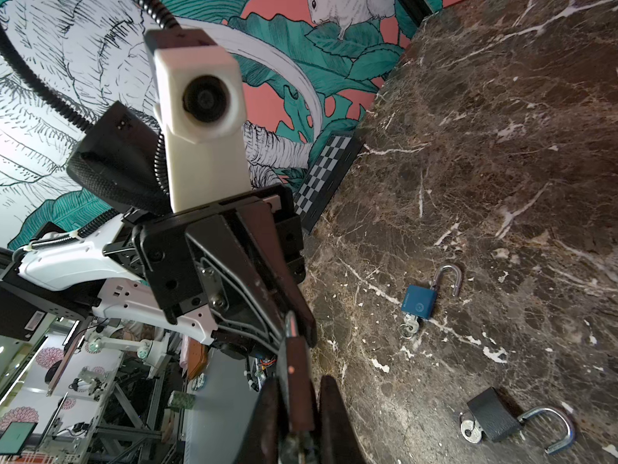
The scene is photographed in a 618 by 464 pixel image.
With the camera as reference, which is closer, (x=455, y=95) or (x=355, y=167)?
(x=455, y=95)

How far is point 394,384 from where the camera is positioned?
1.067ft

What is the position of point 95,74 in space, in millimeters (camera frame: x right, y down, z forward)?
(-447, -308, 533)

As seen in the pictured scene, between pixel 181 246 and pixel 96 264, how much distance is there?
0.676 ft

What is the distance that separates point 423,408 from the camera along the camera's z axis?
0.946ft

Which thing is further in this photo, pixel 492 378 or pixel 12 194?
pixel 12 194

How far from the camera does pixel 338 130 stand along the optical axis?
72.9 cm

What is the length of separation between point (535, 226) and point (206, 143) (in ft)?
1.07

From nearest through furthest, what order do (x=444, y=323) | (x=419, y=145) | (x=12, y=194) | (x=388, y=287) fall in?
1. (x=444, y=323)
2. (x=388, y=287)
3. (x=419, y=145)
4. (x=12, y=194)

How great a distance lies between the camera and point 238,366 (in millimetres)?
648

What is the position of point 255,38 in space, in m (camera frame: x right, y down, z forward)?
(-0.124, -0.412, 0.604)

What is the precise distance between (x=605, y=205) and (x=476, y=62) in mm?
317

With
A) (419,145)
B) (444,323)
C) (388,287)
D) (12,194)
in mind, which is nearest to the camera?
(444,323)

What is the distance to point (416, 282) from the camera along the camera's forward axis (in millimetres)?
364

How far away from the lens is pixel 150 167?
0.621 ft

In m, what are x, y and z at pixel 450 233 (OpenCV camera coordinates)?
(0.186, 0.002, 0.357)

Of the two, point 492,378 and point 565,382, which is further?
point 492,378

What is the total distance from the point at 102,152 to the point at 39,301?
307 mm

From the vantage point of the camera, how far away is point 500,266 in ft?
0.96

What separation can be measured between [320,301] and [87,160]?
417 mm

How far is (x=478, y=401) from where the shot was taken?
0.24m

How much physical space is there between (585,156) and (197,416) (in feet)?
3.05

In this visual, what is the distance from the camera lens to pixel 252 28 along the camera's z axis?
59.5 cm
